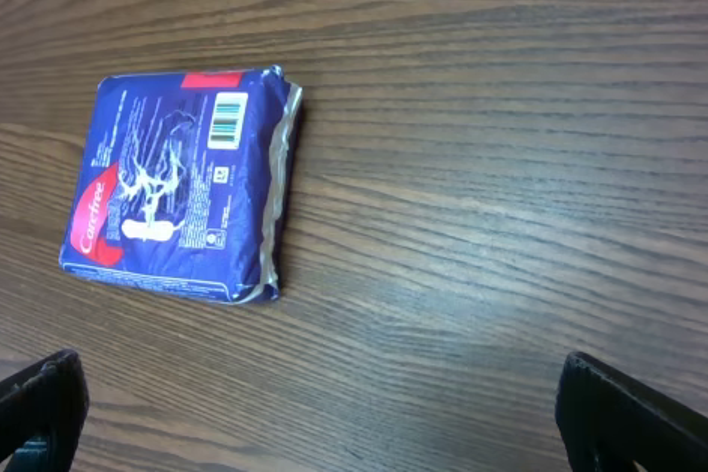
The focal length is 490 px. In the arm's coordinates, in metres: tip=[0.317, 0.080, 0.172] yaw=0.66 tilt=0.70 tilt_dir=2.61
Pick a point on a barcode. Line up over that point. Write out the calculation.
Barcode: pixel (230, 101)
Where the gripper would land: (419, 332)
Gap right in the picture ≈ -0.092 m
Gap up in the picture ≈ 0.122 m
Picture right, in the arm's axes = (cos(yaw), sin(yaw)) = (cos(0.66), sin(0.66)) = (0.790, 0.613)
Picture up, in the arm's axes = (-sin(yaw), cos(yaw)) = (-0.613, 0.790)
Move = gap right × picture right + gap up × picture up = -0.092 × (0.790, 0.613) + 0.122 × (-0.613, 0.790) = (-0.147, 0.040) m
Goal = tip + move = (0.317, 0.080) + (-0.147, 0.040) = (0.170, 0.120) m
Length of the move = √((-0.147)² + 0.040²) = 0.152 m
Lined up before moving (within 0.02 m)? 0.152 ≥ 0.02, so no
